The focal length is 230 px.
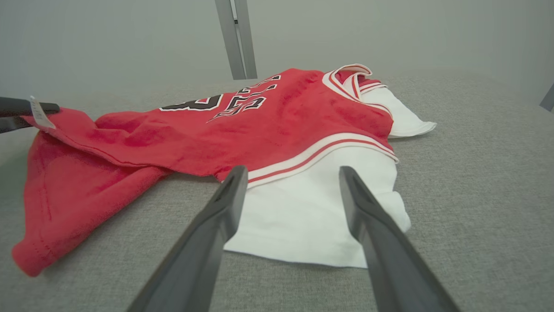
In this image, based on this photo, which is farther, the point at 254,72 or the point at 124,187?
the point at 254,72

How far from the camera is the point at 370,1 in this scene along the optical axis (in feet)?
1.800

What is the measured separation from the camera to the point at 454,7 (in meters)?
0.543

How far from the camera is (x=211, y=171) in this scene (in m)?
0.199

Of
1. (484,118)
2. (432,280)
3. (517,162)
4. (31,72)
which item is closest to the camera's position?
(432,280)

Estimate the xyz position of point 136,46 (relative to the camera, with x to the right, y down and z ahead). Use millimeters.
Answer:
(-402, -316, 654)

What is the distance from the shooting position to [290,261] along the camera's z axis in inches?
5.85

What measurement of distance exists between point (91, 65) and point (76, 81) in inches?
3.78

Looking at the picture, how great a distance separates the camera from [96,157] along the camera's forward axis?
222mm

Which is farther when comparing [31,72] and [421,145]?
[31,72]

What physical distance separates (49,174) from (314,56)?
0.618 metres

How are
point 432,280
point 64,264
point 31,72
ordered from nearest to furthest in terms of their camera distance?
point 432,280
point 64,264
point 31,72

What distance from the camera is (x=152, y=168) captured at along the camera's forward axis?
0.658 ft

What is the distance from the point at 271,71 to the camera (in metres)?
0.679

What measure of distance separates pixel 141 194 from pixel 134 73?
0.667 meters

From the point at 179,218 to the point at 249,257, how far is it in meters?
0.066

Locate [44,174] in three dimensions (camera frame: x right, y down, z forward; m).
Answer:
(-0.217, 0.017, 0.211)

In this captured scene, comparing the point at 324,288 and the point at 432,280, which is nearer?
the point at 432,280

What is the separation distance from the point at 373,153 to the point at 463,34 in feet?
2.191

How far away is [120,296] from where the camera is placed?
146mm

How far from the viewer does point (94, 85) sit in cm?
74.0

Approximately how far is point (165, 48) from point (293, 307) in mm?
732

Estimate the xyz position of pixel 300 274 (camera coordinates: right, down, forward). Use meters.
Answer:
(0.015, 0.076, 0.146)
